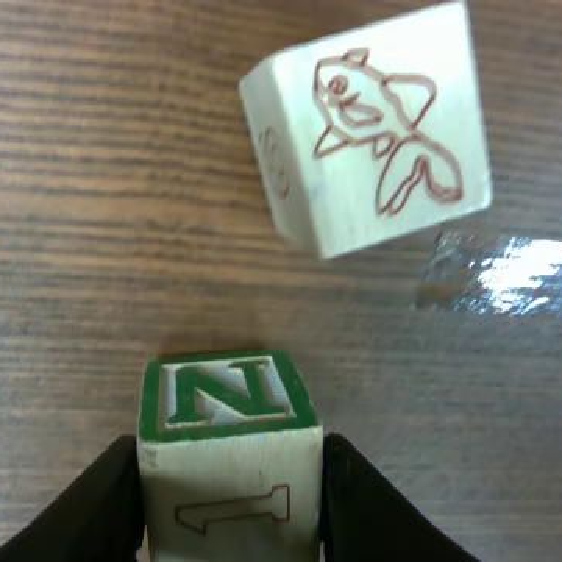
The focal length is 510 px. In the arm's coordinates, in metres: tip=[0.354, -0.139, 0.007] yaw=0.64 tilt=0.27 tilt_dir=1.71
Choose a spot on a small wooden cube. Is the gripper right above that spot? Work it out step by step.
Small wooden cube: pixel (228, 431)
Going straight down, the gripper lands at: (230, 461)
Gap right in the picture ≈ -0.002 m
Gap up in the picture ≈ 0.011 m
Picture right, in the arm's axes = (cos(yaw), sin(yaw)) = (cos(0.64), sin(0.64)) = (0.802, 0.597)
Picture up, in the arm's axes = (-sin(yaw), cos(yaw)) = (-0.597, 0.802)
Move = gap right × picture right + gap up × picture up = -0.002 × (0.802, 0.597) + 0.011 × (-0.597, 0.802) = (-0.008, 0.008) m
Target = tip + move = (0.354, -0.139) + (-0.008, 0.008) = (0.346, -0.131) m
Length of the move = √((-0.008)² + 0.008²) = 0.011 m
Lined up (within 0.02 m)? 0.011 < 0.02, so yes
